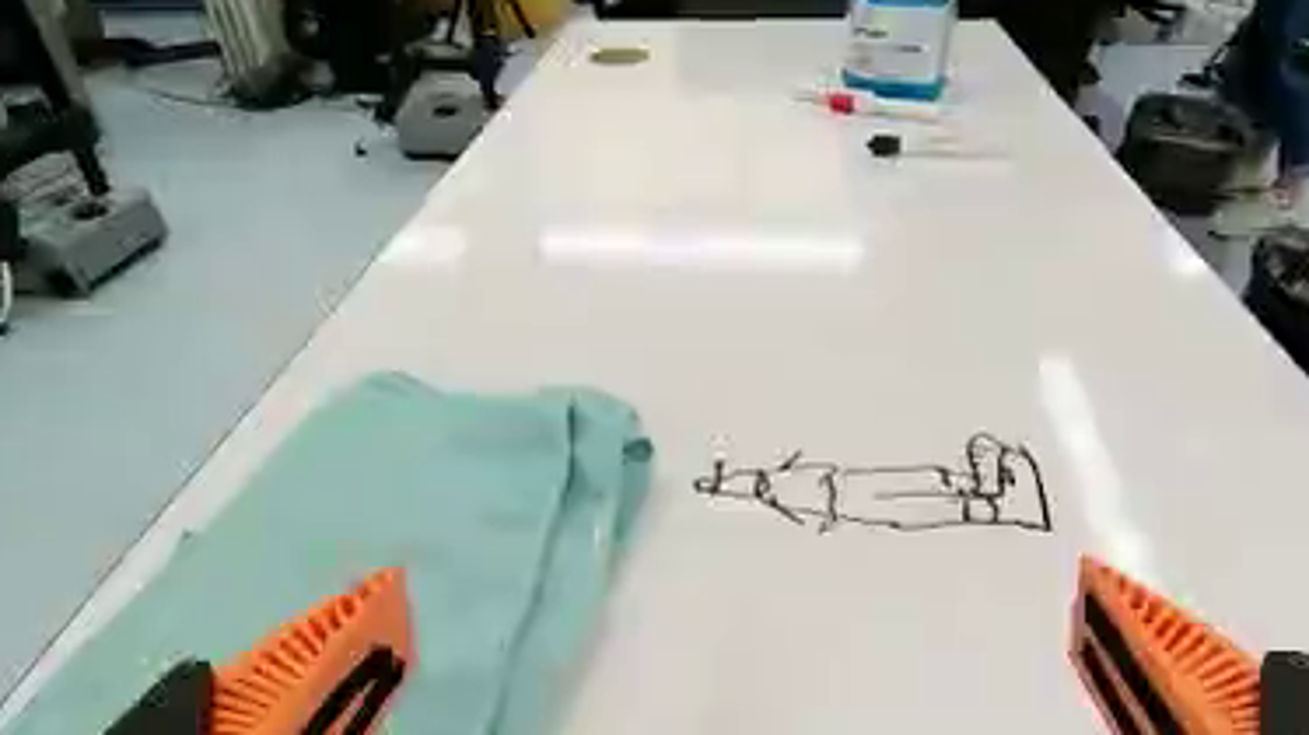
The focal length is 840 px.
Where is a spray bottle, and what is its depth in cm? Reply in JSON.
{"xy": [908, 8], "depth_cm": 79.5}
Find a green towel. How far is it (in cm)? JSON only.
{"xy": [421, 544], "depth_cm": 32.6}
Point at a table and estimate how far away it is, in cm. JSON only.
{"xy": [768, 306], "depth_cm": 52.1}
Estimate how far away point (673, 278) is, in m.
0.548
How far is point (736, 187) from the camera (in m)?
0.671
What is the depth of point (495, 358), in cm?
46.4
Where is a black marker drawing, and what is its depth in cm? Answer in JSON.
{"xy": [883, 488], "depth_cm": 38.4}
